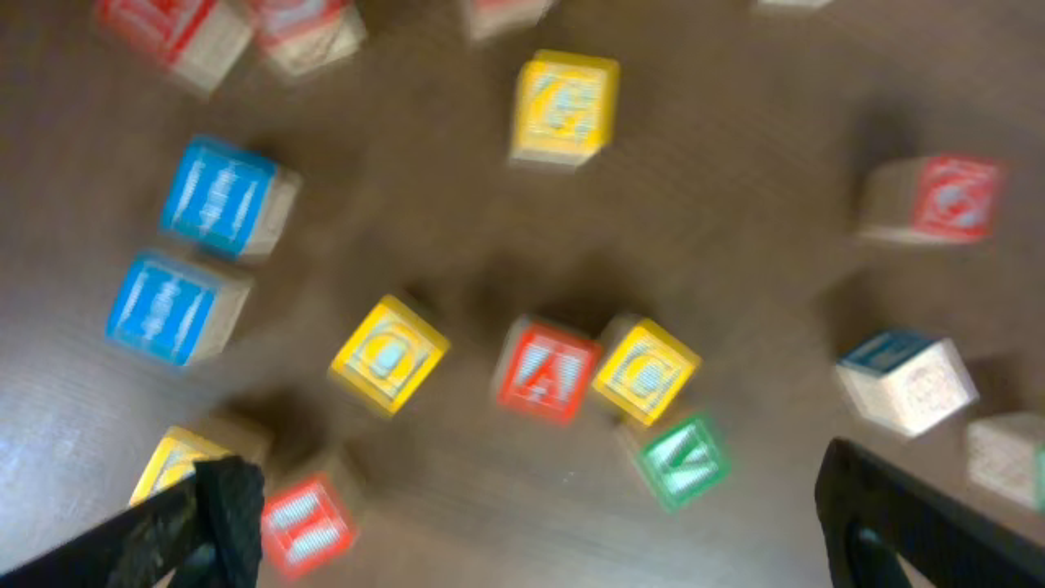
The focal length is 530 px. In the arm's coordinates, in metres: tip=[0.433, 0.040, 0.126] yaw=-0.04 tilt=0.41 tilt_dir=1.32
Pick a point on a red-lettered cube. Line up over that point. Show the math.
Red-lettered cube: at (549, 358)
Where the gripper would land: (492, 356)
Error right in the picture ≈ 0.021 m
Error up in the picture ≈ 0.004 m
Picture right, in the arm's axes = (cos(yaw), sin(yaw)) = (cos(-0.04), sin(-0.04)) = (0.999, -0.040)
Picture up, in the arm's axes = (-sin(yaw), cos(yaw)) = (0.040, 0.999)
Move = error right · picture right + error up · picture up = 0.021 · (0.999, -0.040) + 0.004 · (0.040, 0.999) = (0.021, 0.003) m
Target = tip + move = (0.433, 0.040) + (0.021, 0.003) = (0.454, 0.043) m
Distance to move = √(0.021² + 0.003²) = 0.021 m
Already lined up (within 0.02 m)? 0.021 ≥ 0.02, so no
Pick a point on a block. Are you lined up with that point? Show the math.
Block: at (902, 373)
Where the gripper would land: (492, 356)
Error right in the picture ≈ 0.166 m
Error up in the picture ≈ -0.003 m
Picture right, in the arm's axes = (cos(yaw), sin(yaw)) = (cos(-0.04), sin(-0.04)) = (0.999, -0.040)
Picture up, in the arm's axes = (-sin(yaw), cos(yaw)) = (0.040, 0.999)
Move = error right · picture right + error up · picture up = 0.166 · (0.999, -0.040) + (-0.003) · (0.040, 0.999) = (0.166, -0.010) m
Target = tip + move = (0.433, 0.040) + (0.166, -0.010) = (0.599, 0.030) m
Distance to move = √(0.166² + (-0.010)²) = 0.166 m
Lined up (within 0.02 m)? 0.166 ≥ 0.02, so no
